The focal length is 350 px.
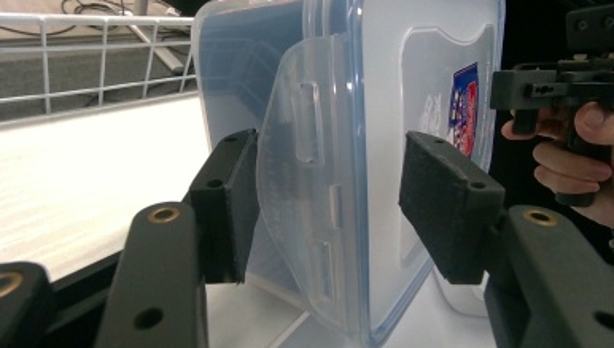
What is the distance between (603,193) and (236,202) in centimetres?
29.5

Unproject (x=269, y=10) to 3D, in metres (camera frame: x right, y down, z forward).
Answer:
(-0.013, -0.057, 0.119)

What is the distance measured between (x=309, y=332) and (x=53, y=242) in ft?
0.864

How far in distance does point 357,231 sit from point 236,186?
2.09 inches

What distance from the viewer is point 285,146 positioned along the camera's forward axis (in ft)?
0.420

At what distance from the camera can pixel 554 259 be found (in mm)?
60

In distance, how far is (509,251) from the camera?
6.9 centimetres

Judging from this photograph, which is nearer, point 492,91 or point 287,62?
point 287,62

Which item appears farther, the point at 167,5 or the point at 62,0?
the point at 167,5

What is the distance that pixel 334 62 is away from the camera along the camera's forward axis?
0.329ft

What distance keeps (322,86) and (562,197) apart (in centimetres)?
25.6

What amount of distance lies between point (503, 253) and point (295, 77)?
0.079 m

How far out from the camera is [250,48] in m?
0.132

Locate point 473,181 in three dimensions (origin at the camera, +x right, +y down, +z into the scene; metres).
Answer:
(0.039, 0.002, 0.081)

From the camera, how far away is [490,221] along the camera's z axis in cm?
8.1

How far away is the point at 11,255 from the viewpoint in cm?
29.9

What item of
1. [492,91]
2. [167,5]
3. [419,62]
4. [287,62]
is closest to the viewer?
[287,62]

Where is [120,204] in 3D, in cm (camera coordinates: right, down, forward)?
(-20.1, 3.3, 37.2)

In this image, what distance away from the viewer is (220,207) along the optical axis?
81mm

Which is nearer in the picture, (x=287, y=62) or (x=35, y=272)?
(x=35, y=272)

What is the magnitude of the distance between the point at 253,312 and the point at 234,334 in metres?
0.028

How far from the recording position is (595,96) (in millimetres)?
207

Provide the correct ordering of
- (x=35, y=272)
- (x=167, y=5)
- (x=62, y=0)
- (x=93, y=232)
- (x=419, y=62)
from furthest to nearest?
(x=167, y=5) > (x=62, y=0) > (x=93, y=232) > (x=419, y=62) > (x=35, y=272)
